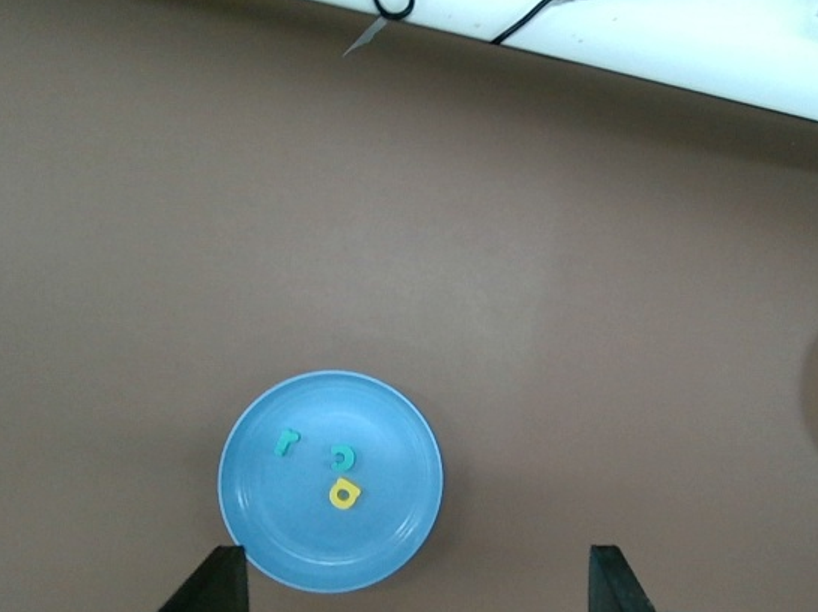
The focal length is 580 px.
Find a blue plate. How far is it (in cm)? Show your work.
Pixel: (330, 466)
Endpoints: (219, 481), (442, 481)
Span in the image = 442 − 219 = 223 px
Physical span ≈ 20.0 cm
Distance = focal length × physical span ÷ span in the image = 580 × 20.0 ÷ 223 = 52.0 cm
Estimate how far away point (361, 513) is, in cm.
53.9
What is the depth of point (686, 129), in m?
0.583
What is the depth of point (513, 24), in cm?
57.2
